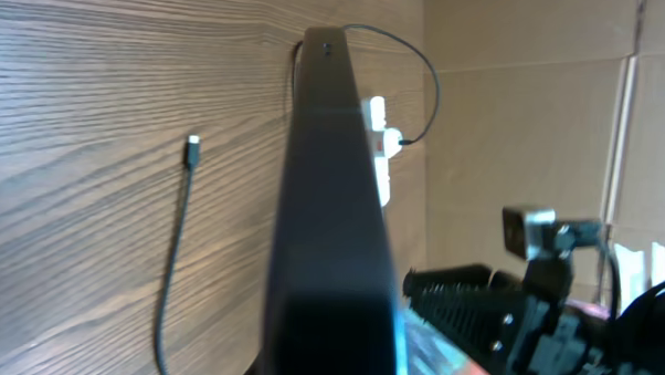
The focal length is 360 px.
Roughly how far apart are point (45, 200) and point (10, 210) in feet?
0.064

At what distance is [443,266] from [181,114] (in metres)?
0.950

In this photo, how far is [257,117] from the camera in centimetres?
41.4

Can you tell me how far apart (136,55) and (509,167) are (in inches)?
35.07

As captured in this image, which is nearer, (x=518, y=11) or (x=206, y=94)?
(x=206, y=94)

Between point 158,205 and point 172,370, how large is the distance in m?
0.158

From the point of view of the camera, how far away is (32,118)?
0.755 ft

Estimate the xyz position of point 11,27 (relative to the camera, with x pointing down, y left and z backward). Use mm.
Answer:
(-99, 198, -219)

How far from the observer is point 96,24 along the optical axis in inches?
10.23

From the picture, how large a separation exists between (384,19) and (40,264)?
2.237 feet

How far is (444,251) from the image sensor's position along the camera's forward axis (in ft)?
3.537

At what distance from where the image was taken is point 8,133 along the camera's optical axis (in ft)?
0.720

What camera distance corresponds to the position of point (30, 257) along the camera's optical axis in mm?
233

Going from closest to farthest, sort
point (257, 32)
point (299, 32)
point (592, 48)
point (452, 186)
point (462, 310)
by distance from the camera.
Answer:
point (462, 310)
point (257, 32)
point (299, 32)
point (592, 48)
point (452, 186)

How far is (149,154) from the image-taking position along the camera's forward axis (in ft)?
0.990

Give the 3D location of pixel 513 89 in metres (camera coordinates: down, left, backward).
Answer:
(-0.242, -0.444, -0.882)

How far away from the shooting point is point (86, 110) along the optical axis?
0.258 meters

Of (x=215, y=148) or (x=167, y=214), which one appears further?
(x=215, y=148)

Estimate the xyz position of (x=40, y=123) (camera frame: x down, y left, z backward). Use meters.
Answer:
(-0.042, 0.193, -0.234)

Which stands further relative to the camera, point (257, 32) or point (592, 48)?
point (592, 48)

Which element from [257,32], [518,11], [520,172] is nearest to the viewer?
[257,32]

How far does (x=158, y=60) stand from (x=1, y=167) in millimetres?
141

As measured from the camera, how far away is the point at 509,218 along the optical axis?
312mm
